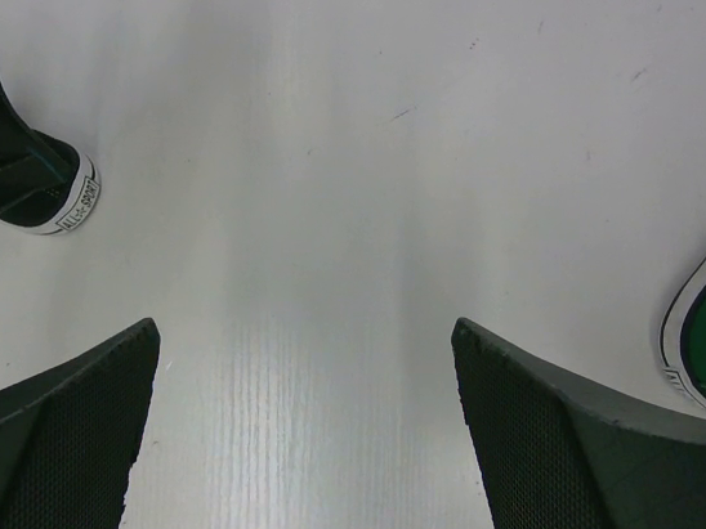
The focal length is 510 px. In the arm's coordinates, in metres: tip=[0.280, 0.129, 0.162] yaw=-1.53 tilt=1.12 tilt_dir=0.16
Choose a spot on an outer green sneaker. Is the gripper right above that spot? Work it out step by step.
Outer green sneaker: pixel (693, 323)
Spot straight below the gripper: (371, 357)
Offset right in the image ≈ 0.154 m
Offset up in the image ≈ 0.010 m
Image right, in the arm's axes = (cos(yaw), sin(yaw)) = (cos(-1.53), sin(-1.53)) = (0.041, -0.999)
Image up, in the arm's axes = (-sin(yaw), cos(yaw)) = (0.999, 0.041)
Move = offset right × image right + offset up × image up = 0.154 × (0.041, -0.999) + 0.010 × (0.999, 0.041) = (0.016, -0.153) m
Target = tip + move = (0.280, 0.129) + (0.016, -0.153) = (0.296, -0.024) m
Length of the move = √(0.016² + (-0.153)²) = 0.154 m
Lined up (within 0.02 m)? 0.154 ≥ 0.02, so no
